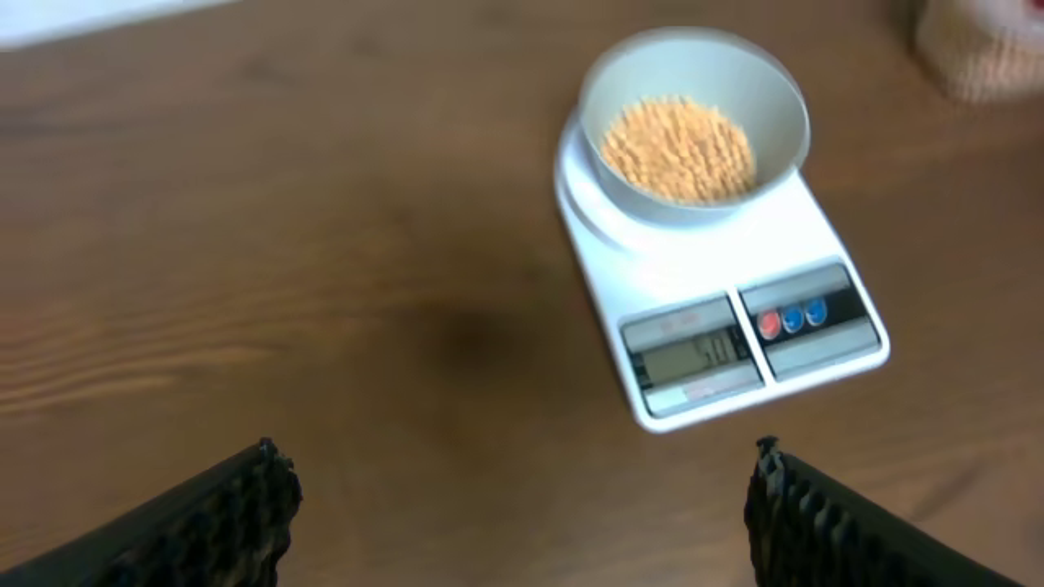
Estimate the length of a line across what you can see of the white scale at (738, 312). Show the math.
Real size ≈ 15.2 cm
Opposite edges: (590, 289), (818, 209)
Apparent size = sqrt((818 - 590)^2 + (289 - 209)^2) = 242 px
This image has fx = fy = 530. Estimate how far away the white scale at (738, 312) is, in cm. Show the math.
Distance from the camera = focal length * real size / apparent size = 530 * 15.2 / 242 = 33.3 cm
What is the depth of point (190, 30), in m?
0.456
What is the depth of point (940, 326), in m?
0.315
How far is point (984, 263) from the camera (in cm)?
33.1
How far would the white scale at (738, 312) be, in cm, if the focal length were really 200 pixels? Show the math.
Distance from the camera = focal length * real size / apparent size = 200 * 15.2 / 242 = 12.6 cm
